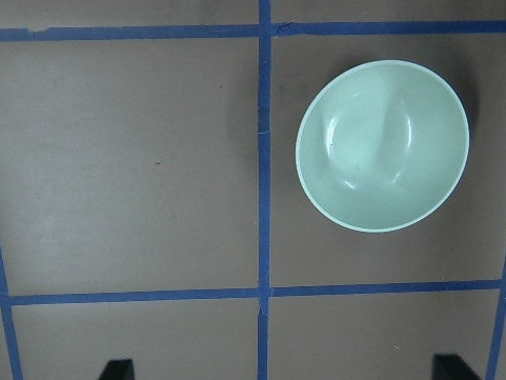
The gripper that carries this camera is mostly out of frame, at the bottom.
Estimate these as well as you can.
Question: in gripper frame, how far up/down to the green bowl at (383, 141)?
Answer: It's 0.071 m up in the gripper's frame.

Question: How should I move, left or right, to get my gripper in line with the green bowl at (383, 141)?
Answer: The answer is right.

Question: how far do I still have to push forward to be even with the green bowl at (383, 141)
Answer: Roughly 0.277 m ahead of the tips.

